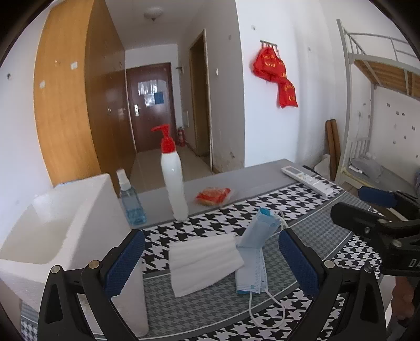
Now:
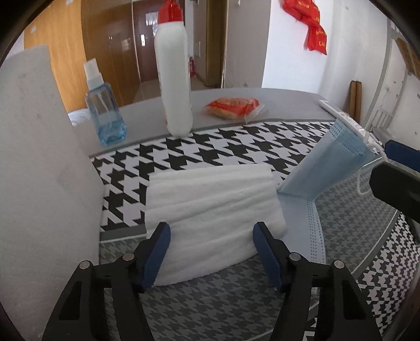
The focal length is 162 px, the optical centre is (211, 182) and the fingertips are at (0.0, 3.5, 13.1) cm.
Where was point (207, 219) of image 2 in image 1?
[200, 263]
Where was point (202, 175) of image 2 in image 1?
[196, 243]
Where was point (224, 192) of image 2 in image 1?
[209, 250]
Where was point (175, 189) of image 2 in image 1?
[184, 251]
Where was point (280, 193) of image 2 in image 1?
[239, 247]
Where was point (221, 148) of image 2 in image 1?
[206, 226]
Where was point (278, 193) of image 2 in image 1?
[237, 247]
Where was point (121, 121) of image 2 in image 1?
[142, 209]
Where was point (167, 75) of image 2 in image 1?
[171, 187]
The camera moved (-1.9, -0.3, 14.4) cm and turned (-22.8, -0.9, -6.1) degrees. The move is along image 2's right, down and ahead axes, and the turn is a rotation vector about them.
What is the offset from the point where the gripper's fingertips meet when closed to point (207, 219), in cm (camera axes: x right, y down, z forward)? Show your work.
Match in image 1: (200, 263)
Lens distortion: too large to triangulate
Depth by eye ~ 12.3 cm
Right of the camera = (x - centre x) * depth / focal length = (207 - 211) * 12.3 / 162 = -0.3 cm
Down from the camera = (y - centre y) * depth / focal length = (219 - 182) * 12.3 / 162 = 2.8 cm
Offset = (right, down, depth) - fingertips = (-0.3, 2.8, 12.3) - (0.0, 3.5, 13.1) = (-0.3, -0.7, -0.8) cm
Between the fingers? yes
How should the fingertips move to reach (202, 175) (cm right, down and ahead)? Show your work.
Match in image 1: (196, 243)
Lens distortion: small
With the camera's turn undone = (196, 243) rotated by (22.8, 0.9, 6.1) degrees = (197, 174)
Disparity in x = 197 - 202 = -5 px, too small to triangulate
Depth by eye ~ 15.1 cm
Right of the camera = (x - centre x) * depth / focal length = (202 - 211) * 15.1 / 162 = -0.8 cm
Down from the camera = (y - centre y) * depth / focal length = (175 - 182) * 15.1 / 162 = -0.7 cm
Offset = (right, down, depth) - fingertips = (-0.8, -0.7, 15.1) - (0.0, 3.5, 13.1) = (-0.8, -4.2, 2.0) cm
Between the fingers? no
